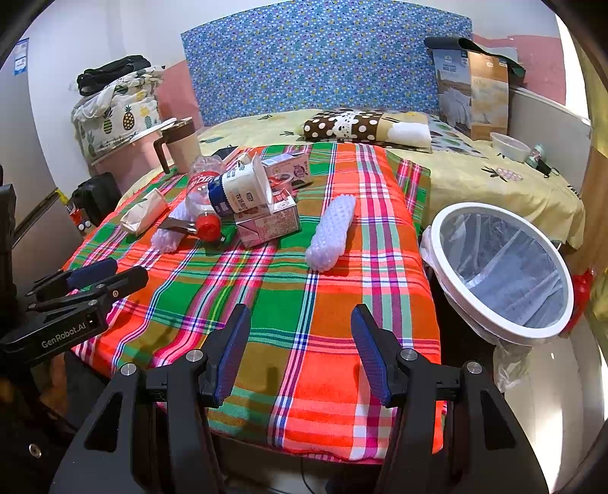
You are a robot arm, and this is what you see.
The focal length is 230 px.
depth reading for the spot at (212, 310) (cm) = 20.0
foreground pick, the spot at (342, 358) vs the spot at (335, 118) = spot at (342, 358)
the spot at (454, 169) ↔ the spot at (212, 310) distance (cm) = 72.6
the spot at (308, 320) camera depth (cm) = 18.5
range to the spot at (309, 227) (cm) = 28.0
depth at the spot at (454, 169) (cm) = 56.1
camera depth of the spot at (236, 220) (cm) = 24.9
